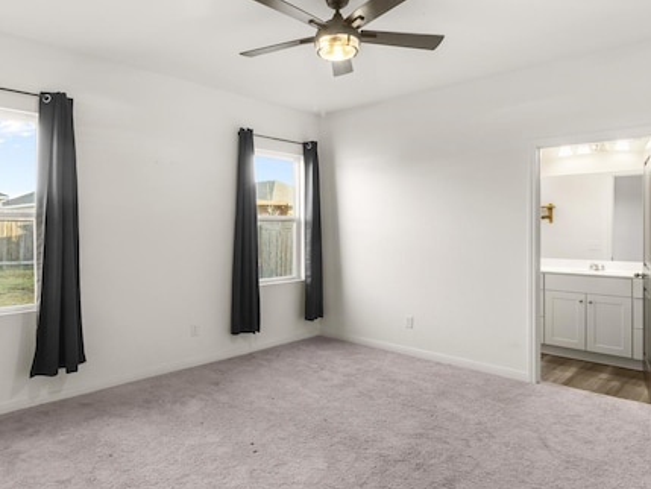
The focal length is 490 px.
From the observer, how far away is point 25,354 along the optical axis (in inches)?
131

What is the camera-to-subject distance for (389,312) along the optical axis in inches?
203

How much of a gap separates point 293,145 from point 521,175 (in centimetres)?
231

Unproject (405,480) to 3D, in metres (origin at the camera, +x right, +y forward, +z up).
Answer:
(0.40, 2.62, -1.20)

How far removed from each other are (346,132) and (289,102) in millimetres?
744

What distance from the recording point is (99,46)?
3.39m

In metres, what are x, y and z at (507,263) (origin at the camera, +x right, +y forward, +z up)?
(1.53, 4.37, -0.15)

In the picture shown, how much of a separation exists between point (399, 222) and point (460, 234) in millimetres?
643

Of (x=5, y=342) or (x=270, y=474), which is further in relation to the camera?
(x=5, y=342)

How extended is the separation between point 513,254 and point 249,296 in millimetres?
2385

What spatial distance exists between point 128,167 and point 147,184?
0.72 ft

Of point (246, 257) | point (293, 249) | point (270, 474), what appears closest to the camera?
point (270, 474)

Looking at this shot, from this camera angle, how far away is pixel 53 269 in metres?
3.29

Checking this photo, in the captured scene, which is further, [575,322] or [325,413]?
[575,322]

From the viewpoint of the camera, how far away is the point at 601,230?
549 cm

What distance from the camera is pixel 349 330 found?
550 cm

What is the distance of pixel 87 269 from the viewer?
11.9 ft

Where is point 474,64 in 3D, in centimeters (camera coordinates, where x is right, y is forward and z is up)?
(118, 403, 145)

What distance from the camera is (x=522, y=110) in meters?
4.23

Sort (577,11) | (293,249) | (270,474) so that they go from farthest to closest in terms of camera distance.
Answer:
1. (293,249)
2. (577,11)
3. (270,474)

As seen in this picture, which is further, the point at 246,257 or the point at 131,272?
the point at 246,257

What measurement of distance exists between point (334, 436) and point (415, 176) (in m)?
2.71

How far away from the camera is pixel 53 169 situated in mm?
3277
